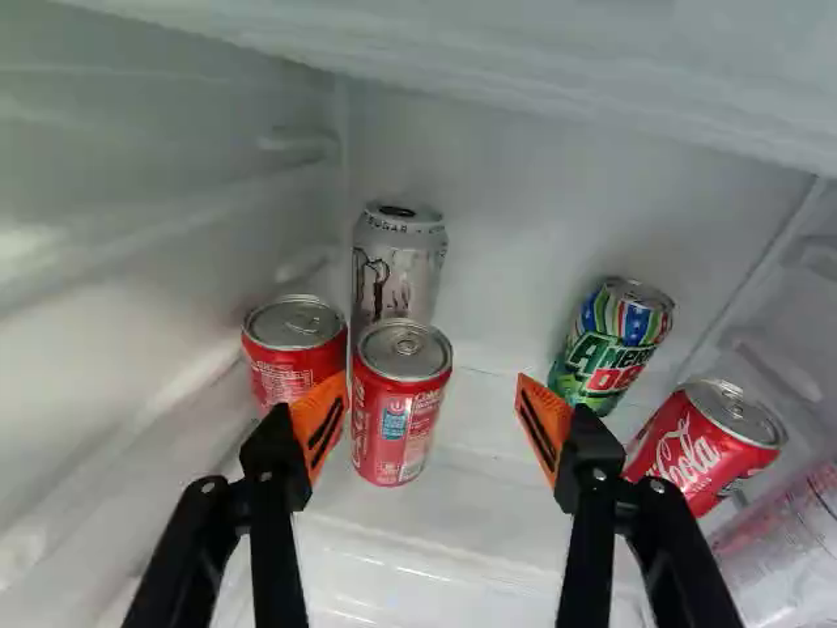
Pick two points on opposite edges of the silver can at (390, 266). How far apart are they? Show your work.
True span: about 6.2 cm
Edge pixels: (352, 266), (442, 266)
Span in the image = 442 - 352 = 90 px
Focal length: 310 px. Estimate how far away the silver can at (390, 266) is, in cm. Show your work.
Depth = focal length * true span / span in the image = 310 * 6.2 / 90 = 21.4 cm
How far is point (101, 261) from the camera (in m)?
0.106
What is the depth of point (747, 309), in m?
0.266
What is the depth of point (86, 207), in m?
0.098
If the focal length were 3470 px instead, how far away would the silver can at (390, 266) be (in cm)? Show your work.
Depth = focal length * true span / span in the image = 3470 * 6.2 / 90 = 239.0 cm
